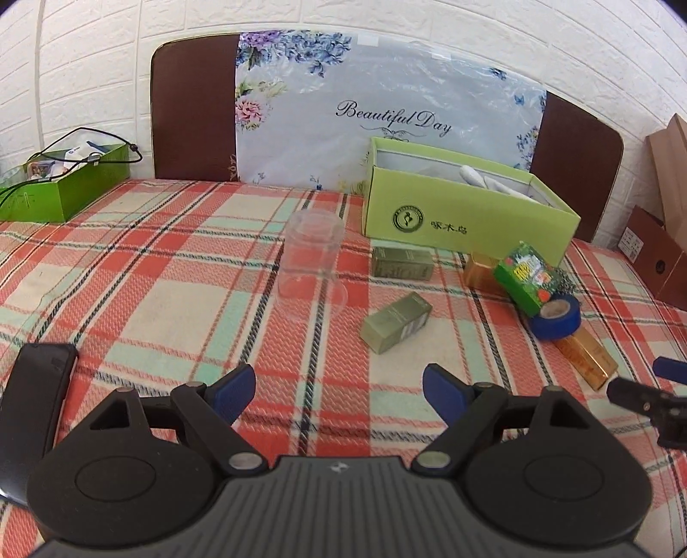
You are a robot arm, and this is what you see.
[request] What distance separates the surface at (490, 269) from the camera (cm)?
[reply] ~30.7cm.
[request] Estimate the camera's range to the surface at (205, 443). Answer in cm.
[reply] ~6.5cm.
[request] The surface at (202, 308) — depth (cm)?
[reply] ~25.8cm.
[request] Are the camera and the surface at (460, 358) separated by more than 40cm?
[reply] No.
[request] Tell me if the surface at (167, 71) is nearer to the camera than 80cm.
[reply] Yes.
[request] Determine whether the surface at (546, 329) is located at a distance greater than 40cm from the camera.
[reply] No.
